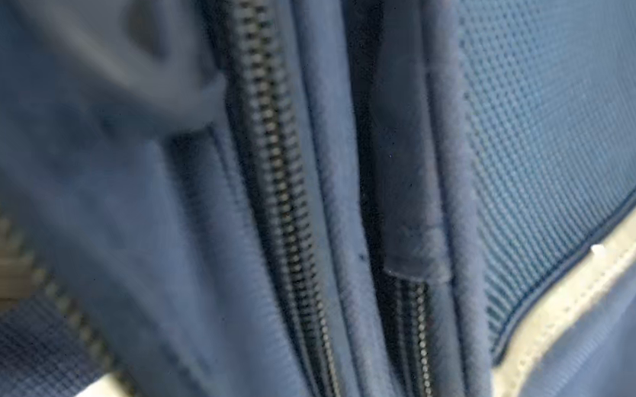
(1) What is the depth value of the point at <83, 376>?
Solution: 115 millimetres, roughly.
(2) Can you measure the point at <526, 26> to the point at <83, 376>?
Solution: About 115 millimetres.
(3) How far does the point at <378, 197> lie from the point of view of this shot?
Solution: Roughly 85 millimetres from the viewpoint.
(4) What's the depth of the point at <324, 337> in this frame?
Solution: Its depth is about 85 millimetres.
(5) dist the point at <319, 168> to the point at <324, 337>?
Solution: 28 millimetres
